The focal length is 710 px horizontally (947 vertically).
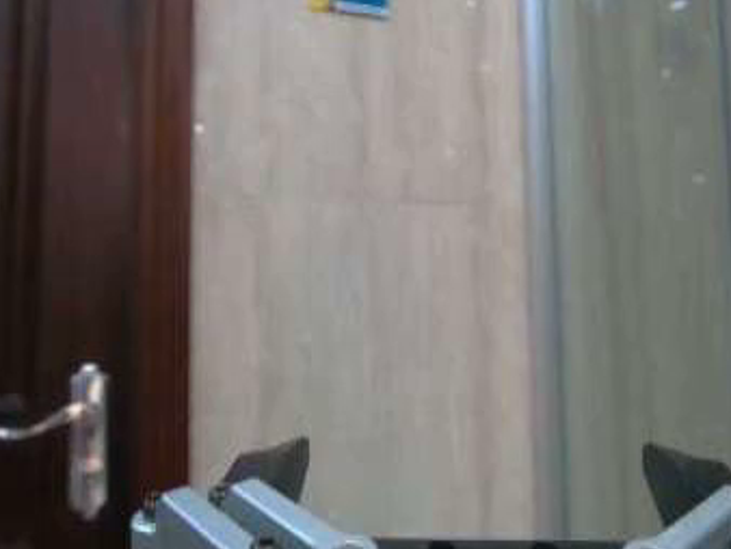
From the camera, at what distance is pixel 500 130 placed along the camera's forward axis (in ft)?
3.439

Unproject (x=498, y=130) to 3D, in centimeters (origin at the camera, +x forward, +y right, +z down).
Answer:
(104.7, 20.2, -16.5)

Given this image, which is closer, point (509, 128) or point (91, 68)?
point (91, 68)

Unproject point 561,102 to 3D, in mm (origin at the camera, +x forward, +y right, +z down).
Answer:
(1048, 300, -199)

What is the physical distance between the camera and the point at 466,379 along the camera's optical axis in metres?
1.000

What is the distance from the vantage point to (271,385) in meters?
0.924

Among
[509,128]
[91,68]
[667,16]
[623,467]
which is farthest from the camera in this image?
[509,128]

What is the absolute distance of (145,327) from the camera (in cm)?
88.1

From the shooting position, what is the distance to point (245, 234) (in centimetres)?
93.1

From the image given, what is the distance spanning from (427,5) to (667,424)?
1.830ft

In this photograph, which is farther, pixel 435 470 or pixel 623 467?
pixel 435 470

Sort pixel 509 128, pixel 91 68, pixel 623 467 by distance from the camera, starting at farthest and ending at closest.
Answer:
1. pixel 509 128
2. pixel 91 68
3. pixel 623 467

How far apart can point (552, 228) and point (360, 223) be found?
0.954ft

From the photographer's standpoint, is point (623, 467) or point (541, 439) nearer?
point (623, 467)

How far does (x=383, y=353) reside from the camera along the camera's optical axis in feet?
3.178

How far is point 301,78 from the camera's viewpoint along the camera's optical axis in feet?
3.180

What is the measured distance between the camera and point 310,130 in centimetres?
96.6

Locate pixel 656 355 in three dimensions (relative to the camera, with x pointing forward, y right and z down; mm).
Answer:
(827, 353, 74)

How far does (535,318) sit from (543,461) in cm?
15.5

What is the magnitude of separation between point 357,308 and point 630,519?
0.413 m

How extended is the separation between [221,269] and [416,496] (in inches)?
13.58

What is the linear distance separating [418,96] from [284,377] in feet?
1.164

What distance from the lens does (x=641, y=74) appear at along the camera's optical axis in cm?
88.5
